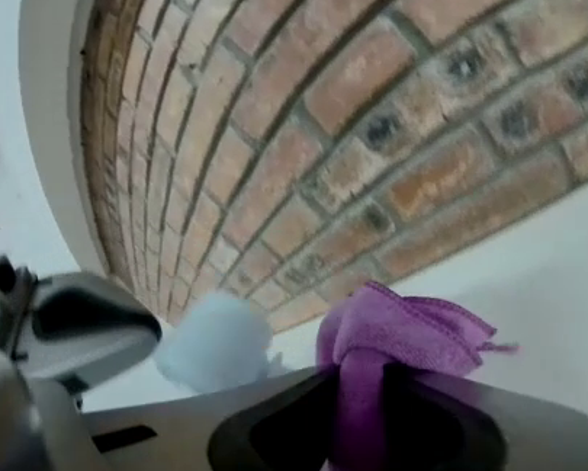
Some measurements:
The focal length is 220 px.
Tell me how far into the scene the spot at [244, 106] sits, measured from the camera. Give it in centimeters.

Close to 24.1 cm.

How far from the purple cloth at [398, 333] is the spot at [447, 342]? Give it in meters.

Approximately 0.025 m.

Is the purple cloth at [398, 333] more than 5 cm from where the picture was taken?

Yes.

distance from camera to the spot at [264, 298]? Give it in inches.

The camera is 17.9 in from the spot at [264, 298].

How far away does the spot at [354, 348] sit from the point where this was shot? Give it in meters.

I'd say 0.093 m.

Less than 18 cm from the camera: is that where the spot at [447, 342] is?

Yes.

